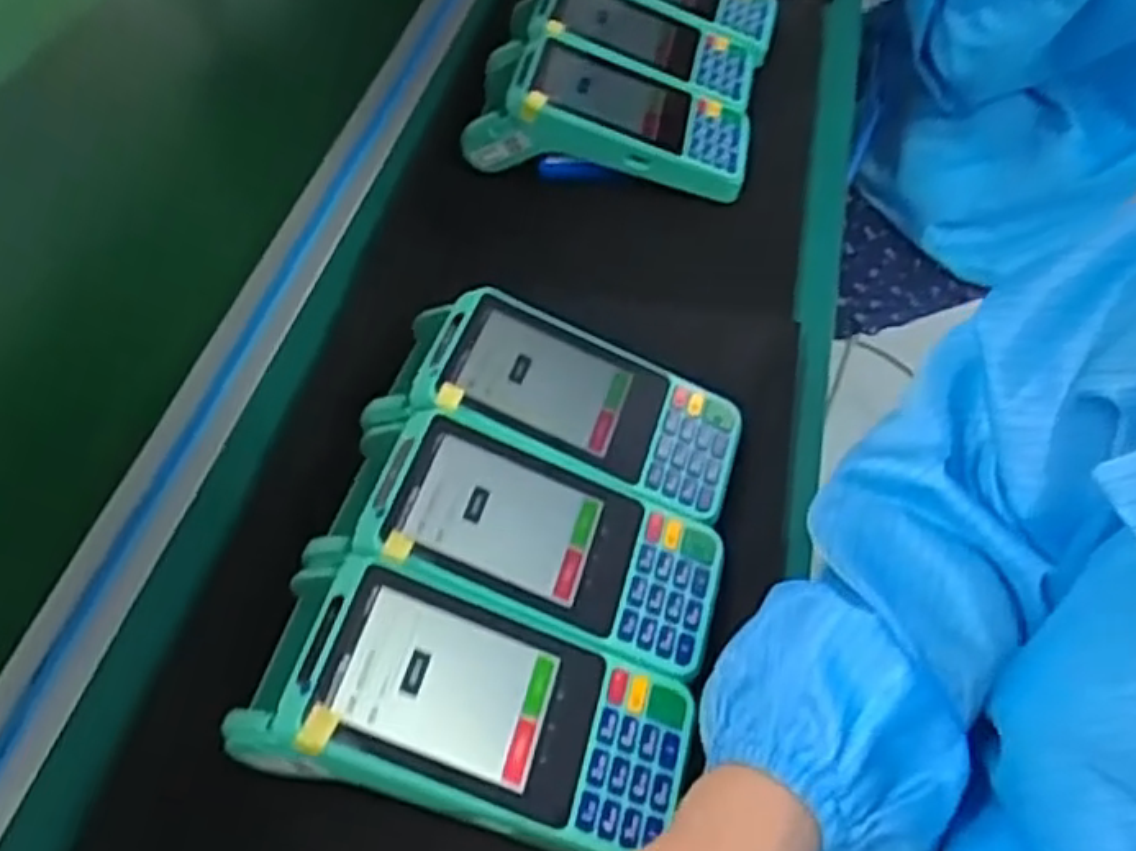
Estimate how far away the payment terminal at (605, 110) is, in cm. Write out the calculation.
Endpoints: (466, 126), (747, 162)
Actual size ~ 17.8 cm
Apparent size = sqrt((747 - 466)**2 + (162 - 126)**2) = 283 px
Focal length ~ 980 px
Distance from the camera = focal length * actual size / apparent size = 980 * 17.8 / 283 = 61.6 cm
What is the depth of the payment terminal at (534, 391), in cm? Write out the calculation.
Endpoints: (413, 340), (737, 454)
Actual size ~ 16.6 cm
Apparent size = sqrt((737 - 413)**2 + (454 - 340)**2) = 343 px
Distance from the camera = focal length * actual size / apparent size = 980 * 16.6 / 343 = 47.4 cm
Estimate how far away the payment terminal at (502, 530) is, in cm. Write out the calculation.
Endpoints: (361, 462), (712, 608)
Actual size ~ 16.5 cm
Apparent size = sqrt((712 - 361)**2 + (608 - 462)**2) = 380 px
Distance from the camera = focal length * actual size / apparent size = 980 * 16.5 / 380 = 42.6 cm
